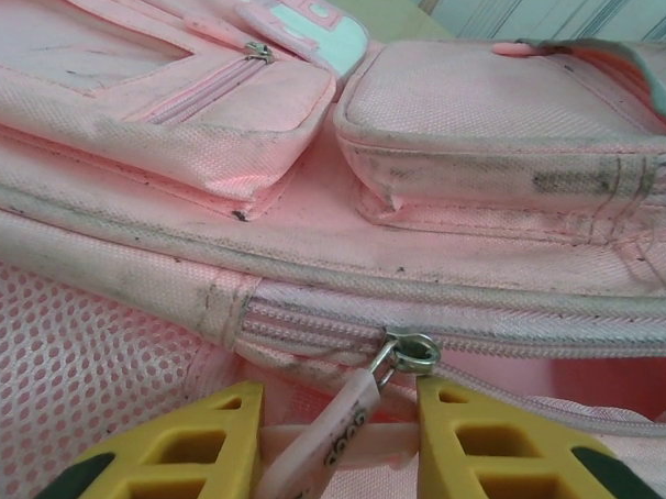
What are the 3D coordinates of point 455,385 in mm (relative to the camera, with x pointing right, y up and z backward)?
(24, -27, -86)

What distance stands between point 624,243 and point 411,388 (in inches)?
2.55

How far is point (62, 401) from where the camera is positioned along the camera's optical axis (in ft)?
0.358

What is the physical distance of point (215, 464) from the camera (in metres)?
0.063

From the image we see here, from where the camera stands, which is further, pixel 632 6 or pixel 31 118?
pixel 632 6

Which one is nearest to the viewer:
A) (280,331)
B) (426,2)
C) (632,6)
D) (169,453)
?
(169,453)

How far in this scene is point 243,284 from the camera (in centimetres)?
9.7

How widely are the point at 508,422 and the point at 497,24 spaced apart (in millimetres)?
736

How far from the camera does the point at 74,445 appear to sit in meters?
0.108

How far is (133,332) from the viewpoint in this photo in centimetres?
11.4

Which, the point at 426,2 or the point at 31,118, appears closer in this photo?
the point at 31,118

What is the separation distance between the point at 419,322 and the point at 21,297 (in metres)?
0.103

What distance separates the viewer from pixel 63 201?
99 mm

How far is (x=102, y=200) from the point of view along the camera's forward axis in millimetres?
101

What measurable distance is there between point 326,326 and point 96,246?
5.6cm

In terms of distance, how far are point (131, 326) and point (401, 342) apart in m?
0.072

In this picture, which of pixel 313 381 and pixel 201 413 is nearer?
pixel 201 413

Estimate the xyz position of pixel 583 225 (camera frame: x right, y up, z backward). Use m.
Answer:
(0.062, 0.006, -0.105)

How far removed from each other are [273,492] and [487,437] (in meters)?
0.037

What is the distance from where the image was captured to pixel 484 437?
7.2 cm

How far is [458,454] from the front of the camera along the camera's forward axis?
0.063 meters

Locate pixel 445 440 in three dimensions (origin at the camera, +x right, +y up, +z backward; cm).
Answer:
(1.8, -3.0, -6.7)

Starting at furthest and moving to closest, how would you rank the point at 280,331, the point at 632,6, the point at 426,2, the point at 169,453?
the point at 426,2, the point at 632,6, the point at 280,331, the point at 169,453
